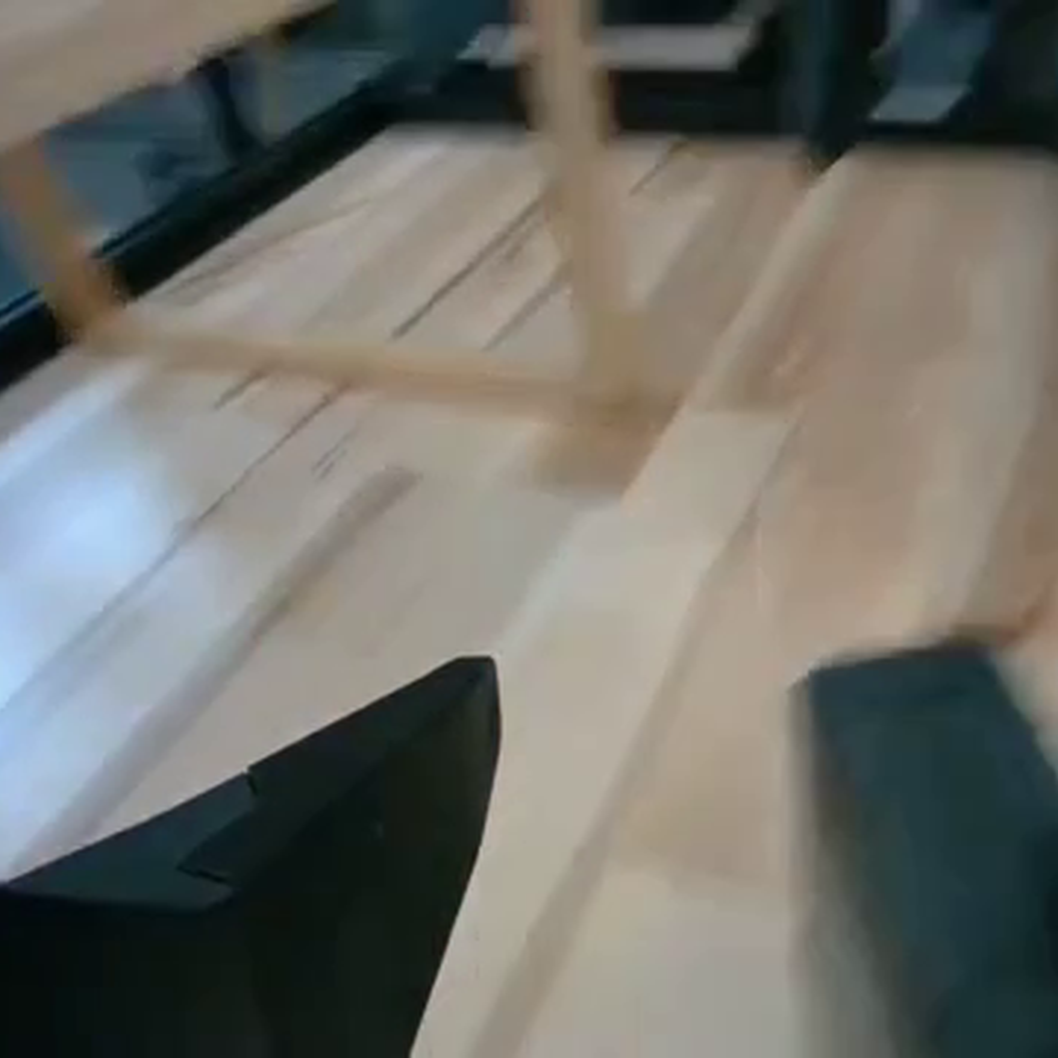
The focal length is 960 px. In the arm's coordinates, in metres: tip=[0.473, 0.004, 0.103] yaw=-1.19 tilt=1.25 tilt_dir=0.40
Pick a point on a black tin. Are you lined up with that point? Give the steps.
Black tin: pixel (947, 839)
Going straight down, the gripper lands: below the image
Offset right in the image ≈ 0.019 m
Offset up in the image ≈ -0.011 m, ignoring height (the point only appears above the landing spot because of the viewpoint)
Image right, in the arm's axes = (cos(yaw), sin(yaw)) = (cos(-1.19), sin(-1.19)) = (0.372, -0.928)
Image up, in the arm's axes = (-sin(yaw), cos(yaw)) = (0.928, 0.372)
Move = offset right × image right + offset up × image up = 0.019 × (0.372, -0.928) + (-0.011) × (0.928, 0.372) = (-0.003, -0.022) m
Goal = tip + move = (0.473, 0.004) + (-0.003, -0.022) = (0.470, -0.018) m
Distance to move = √((-0.003)² + (-0.022)²) = 0.022 m
Lined up (within 0.02 m)? 0.022 ≥ 0.02, so no
